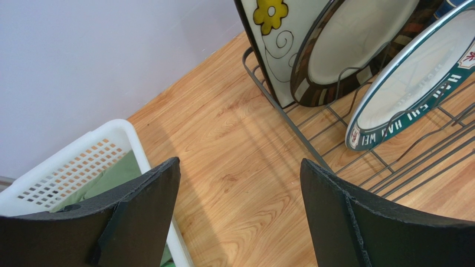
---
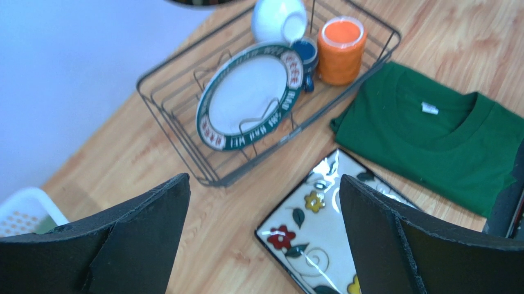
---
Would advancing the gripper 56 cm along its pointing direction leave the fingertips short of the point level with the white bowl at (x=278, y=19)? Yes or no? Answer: No
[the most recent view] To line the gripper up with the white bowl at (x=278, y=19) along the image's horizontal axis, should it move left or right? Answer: Right
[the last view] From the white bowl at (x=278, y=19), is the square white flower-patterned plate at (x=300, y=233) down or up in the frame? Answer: Down
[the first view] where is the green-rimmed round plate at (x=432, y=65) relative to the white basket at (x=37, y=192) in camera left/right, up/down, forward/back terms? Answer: Right by 54.4 cm, up by 17.1 cm, back by 9.0 cm
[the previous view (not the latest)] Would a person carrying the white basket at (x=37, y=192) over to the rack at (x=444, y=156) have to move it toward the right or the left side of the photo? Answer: Right
